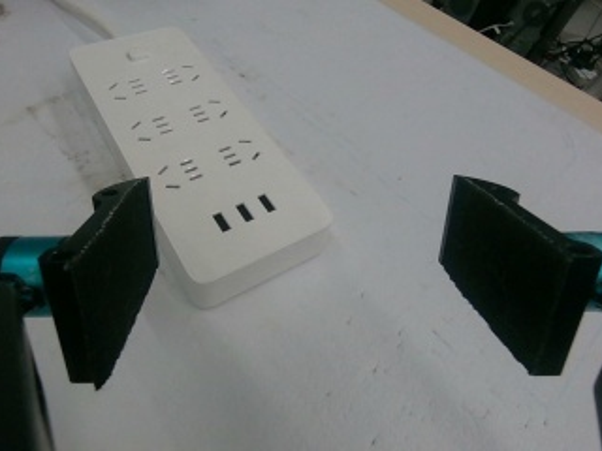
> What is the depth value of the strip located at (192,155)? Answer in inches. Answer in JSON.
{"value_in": 9.3}
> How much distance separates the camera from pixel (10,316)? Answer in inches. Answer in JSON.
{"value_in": 2.4}
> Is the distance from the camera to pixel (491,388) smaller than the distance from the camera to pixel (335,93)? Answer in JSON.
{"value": true}
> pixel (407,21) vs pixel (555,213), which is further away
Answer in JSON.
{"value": "pixel (407,21)"}
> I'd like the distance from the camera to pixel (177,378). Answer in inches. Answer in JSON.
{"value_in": 7.6}
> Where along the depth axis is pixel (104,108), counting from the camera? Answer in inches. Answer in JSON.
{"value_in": 9.8}
